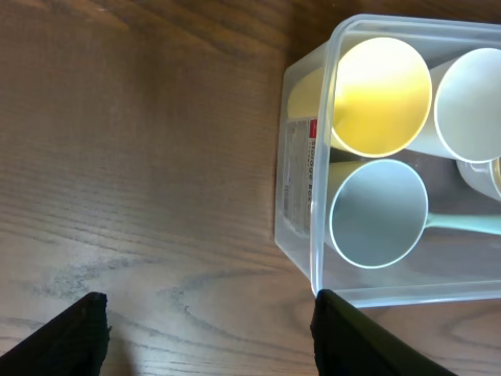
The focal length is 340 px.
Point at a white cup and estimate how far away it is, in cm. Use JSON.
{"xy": [482, 93], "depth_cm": 23.8}
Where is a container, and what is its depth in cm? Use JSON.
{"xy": [463, 265], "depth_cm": 36.7}
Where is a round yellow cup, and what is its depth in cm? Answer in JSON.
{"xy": [384, 85], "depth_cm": 25.0}
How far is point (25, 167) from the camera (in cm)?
26.6
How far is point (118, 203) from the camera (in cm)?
28.5
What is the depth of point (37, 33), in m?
0.254
